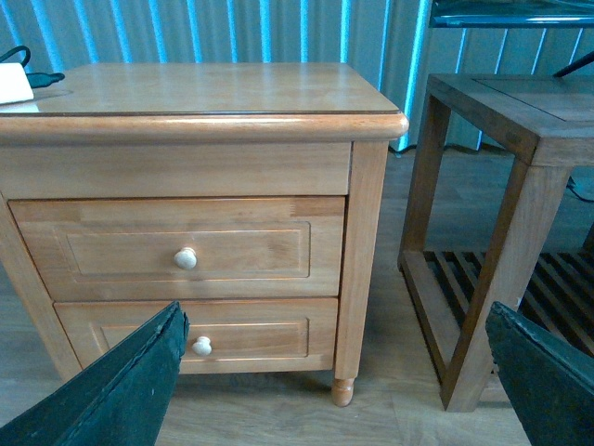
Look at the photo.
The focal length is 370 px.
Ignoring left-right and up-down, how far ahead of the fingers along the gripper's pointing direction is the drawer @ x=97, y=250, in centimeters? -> 28.6
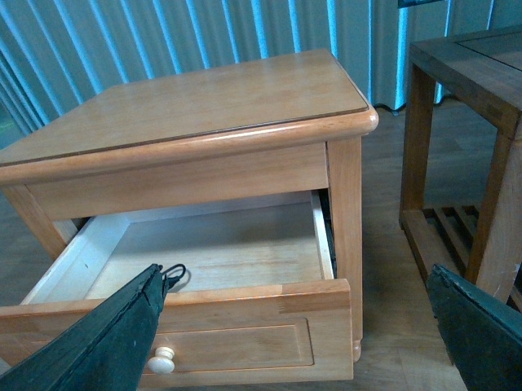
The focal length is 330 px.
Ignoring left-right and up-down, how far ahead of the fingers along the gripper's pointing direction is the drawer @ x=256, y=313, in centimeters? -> 12.1
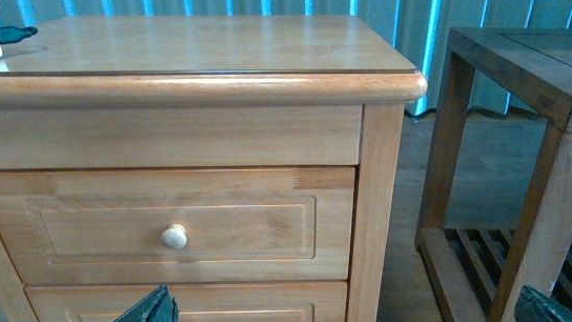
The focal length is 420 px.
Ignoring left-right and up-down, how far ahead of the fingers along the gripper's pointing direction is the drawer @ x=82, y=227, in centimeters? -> 28.7
